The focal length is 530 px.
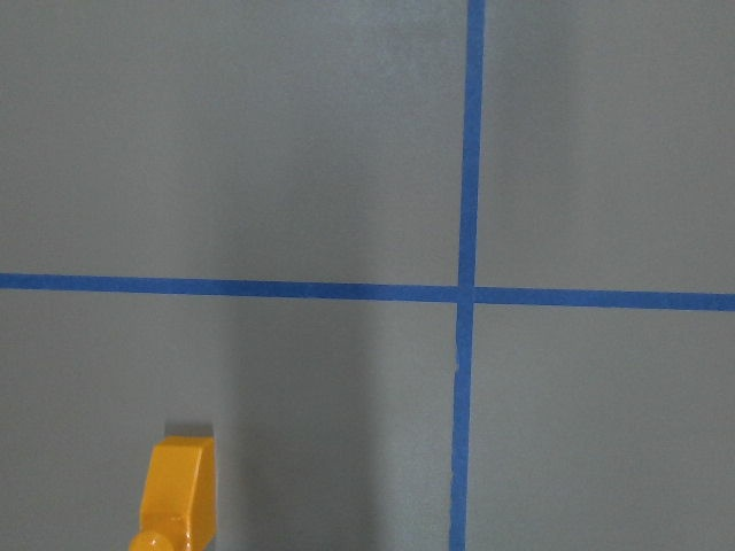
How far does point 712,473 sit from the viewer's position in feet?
1.014

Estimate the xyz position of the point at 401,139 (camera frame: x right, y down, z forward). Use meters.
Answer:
(0.019, -0.080, 0.317)

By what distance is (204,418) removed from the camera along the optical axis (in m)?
0.336

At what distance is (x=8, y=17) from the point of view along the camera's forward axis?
13.21 inches

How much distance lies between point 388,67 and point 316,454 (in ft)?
0.786

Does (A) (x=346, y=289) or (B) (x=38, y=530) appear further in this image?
(B) (x=38, y=530)

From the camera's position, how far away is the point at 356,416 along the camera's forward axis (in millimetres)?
327

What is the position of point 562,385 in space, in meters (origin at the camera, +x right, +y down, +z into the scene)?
(0.114, 0.066, 0.315)

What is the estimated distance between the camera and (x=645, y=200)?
30.5 cm

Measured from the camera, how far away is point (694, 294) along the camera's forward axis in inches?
11.99

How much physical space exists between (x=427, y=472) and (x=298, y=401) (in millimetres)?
91

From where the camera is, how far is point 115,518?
1.129ft

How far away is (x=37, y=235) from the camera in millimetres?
340

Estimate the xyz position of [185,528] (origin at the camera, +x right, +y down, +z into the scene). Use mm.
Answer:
(-103, 144, 298)

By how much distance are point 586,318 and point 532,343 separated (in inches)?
1.35

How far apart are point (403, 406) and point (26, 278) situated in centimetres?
25.5

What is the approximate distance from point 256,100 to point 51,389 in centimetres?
22.9

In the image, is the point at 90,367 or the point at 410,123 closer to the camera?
the point at 410,123

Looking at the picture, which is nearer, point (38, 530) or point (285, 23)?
point (285, 23)

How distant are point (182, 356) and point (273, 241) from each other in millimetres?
94

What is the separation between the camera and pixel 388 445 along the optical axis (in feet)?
1.069
